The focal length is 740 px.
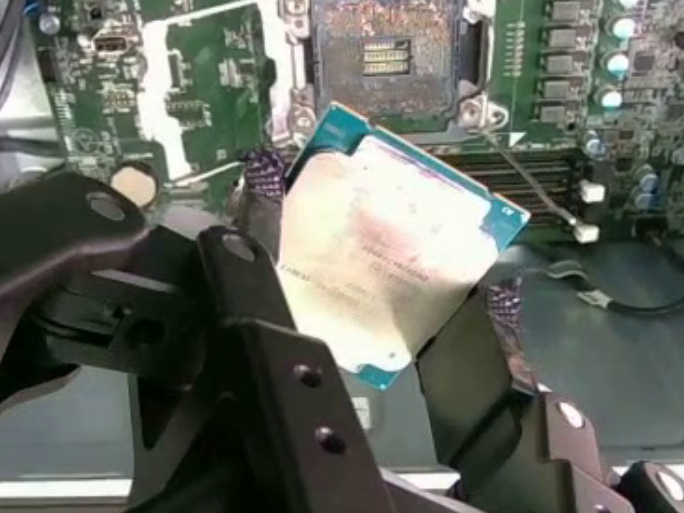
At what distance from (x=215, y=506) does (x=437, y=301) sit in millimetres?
85

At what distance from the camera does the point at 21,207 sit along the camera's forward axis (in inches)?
3.68

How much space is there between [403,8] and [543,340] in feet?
0.464

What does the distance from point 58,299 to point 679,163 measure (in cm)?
30.0

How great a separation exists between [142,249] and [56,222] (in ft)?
0.050

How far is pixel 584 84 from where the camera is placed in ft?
1.023

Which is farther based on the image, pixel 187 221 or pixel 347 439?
pixel 187 221

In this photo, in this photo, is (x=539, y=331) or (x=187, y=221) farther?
(x=539, y=331)

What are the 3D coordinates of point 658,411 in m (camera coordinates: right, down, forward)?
(0.111, 0.054, 0.259)

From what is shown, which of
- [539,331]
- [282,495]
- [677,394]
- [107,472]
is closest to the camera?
[282,495]

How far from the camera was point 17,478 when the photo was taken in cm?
22.5

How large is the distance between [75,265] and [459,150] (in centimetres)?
25.4

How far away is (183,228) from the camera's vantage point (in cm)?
11.9

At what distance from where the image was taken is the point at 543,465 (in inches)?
4.11

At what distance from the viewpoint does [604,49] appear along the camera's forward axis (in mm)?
306

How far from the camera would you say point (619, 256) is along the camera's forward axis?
0.344 m

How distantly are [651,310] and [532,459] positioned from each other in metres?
0.221

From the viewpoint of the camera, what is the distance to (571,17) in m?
0.295

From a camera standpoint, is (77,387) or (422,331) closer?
(422,331)

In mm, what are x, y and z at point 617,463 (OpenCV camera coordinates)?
(90, 67, 239)

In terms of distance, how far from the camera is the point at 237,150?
32.7 cm

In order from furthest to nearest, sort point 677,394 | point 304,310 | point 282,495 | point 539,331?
1. point 539,331
2. point 677,394
3. point 304,310
4. point 282,495

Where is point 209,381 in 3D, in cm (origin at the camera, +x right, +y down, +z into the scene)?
(-1.7, 1.6, 9.2)
